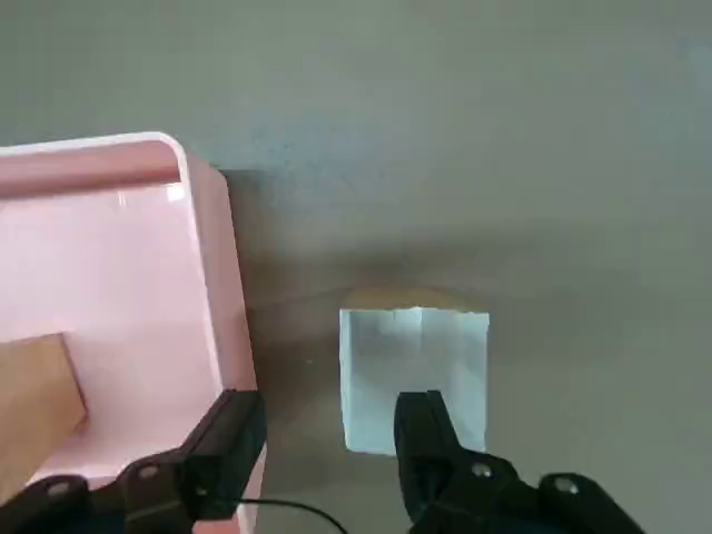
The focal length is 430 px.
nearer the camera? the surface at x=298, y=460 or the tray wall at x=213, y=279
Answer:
the tray wall at x=213, y=279
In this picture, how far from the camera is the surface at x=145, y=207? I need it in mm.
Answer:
298 mm
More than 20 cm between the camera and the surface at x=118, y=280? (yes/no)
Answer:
yes
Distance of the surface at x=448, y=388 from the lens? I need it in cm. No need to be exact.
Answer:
21 cm
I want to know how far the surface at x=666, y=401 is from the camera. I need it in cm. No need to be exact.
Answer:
34 cm
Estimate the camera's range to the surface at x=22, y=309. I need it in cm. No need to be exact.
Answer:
31 cm
